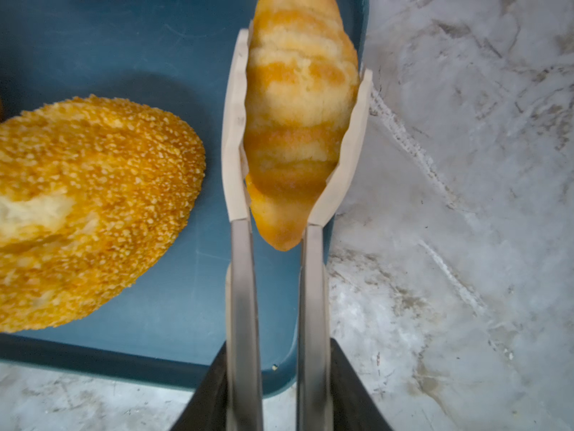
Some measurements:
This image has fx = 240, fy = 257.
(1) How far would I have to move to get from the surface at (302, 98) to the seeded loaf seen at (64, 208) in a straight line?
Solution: 11.2 cm.
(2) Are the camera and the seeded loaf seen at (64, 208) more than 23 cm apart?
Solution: No.
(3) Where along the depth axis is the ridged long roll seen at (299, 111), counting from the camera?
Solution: 11.0 cm.
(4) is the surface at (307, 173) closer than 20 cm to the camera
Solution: Yes.
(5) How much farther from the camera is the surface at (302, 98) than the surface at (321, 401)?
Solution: 3.8 cm.
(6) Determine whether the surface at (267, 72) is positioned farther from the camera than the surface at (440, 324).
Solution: No.
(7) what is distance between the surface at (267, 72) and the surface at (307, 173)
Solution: 4.6 cm.
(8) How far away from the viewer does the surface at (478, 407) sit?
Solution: 18.5 cm.
